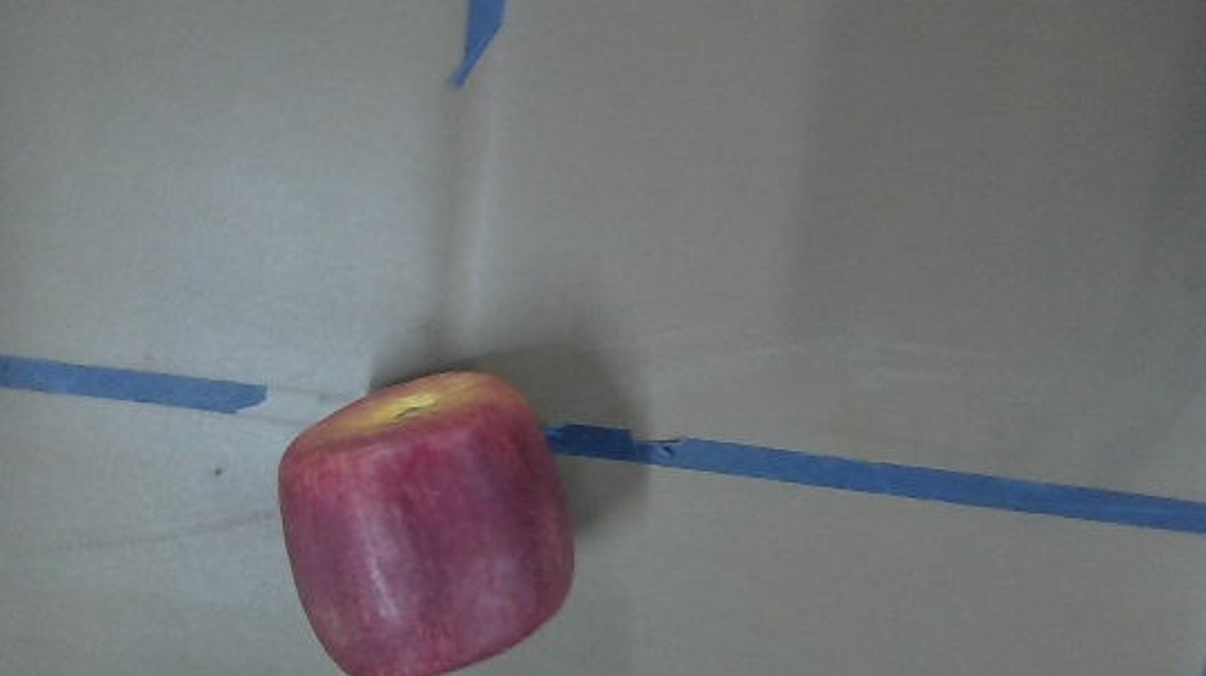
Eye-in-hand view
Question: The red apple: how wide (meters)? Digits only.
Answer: 0.070

